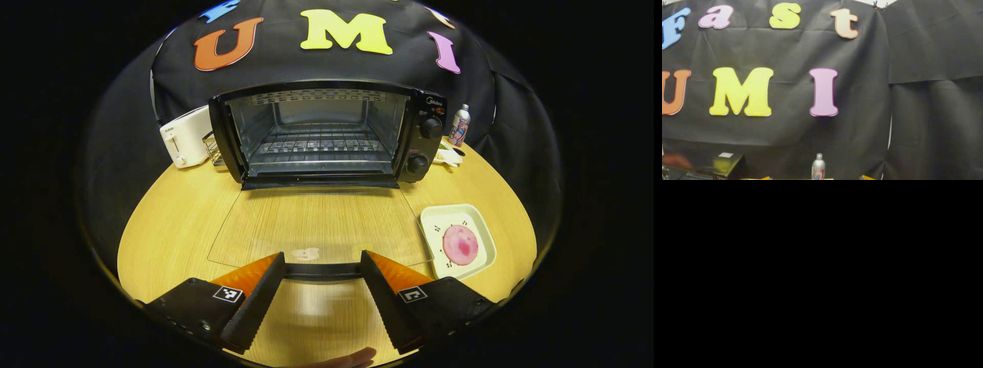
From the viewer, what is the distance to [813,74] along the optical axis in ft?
2.913

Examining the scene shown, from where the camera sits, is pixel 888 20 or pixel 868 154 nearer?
pixel 868 154

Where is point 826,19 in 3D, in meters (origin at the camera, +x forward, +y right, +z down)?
(0.986, 0.034, -0.526)

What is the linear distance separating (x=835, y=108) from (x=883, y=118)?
1.024 feet

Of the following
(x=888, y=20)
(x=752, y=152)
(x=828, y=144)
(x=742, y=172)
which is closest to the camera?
(x=742, y=172)

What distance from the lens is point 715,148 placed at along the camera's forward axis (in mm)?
689

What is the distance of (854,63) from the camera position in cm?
95.2

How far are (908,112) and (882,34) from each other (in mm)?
633

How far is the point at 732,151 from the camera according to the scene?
0.719m

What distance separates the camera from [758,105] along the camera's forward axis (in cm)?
80.3

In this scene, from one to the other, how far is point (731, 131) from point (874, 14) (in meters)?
1.301

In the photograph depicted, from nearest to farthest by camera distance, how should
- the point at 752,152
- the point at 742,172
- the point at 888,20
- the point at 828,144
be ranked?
the point at 742,172, the point at 752,152, the point at 828,144, the point at 888,20

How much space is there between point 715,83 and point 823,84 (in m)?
0.592

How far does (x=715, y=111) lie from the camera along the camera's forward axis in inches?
28.90

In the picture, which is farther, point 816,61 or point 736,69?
point 816,61

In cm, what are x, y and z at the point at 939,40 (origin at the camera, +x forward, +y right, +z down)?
(67.1, 60.5, -32.4)

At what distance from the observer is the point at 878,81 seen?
97.9cm

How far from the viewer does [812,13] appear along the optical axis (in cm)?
97.2

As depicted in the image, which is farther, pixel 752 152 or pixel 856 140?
pixel 856 140

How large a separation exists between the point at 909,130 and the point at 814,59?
0.688 meters

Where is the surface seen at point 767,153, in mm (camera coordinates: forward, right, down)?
(769, -289, 371)

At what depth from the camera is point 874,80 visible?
0.977m

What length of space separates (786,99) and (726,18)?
2.315ft
